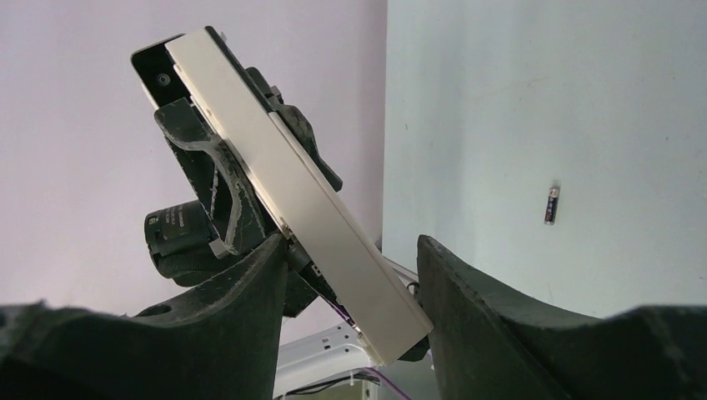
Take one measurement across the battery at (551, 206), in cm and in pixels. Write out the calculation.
Actual size ≈ 4.2 cm
Opposite edges: (549, 224), (555, 187)
Apparent size = √((555 − 549)² + (224 − 187)²) = 37 px
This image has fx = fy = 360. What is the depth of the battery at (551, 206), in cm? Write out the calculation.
Depth = focal length × actual size ÷ apparent size = 360 × 4.2 ÷ 37 = 40.9 cm
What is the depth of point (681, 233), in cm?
29.7
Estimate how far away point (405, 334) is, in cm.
6.4
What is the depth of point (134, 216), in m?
0.658
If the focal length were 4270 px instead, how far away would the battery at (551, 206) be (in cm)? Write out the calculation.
Depth = focal length × actual size ÷ apparent size = 4270 × 4.2 ÷ 37 = 484.7 cm
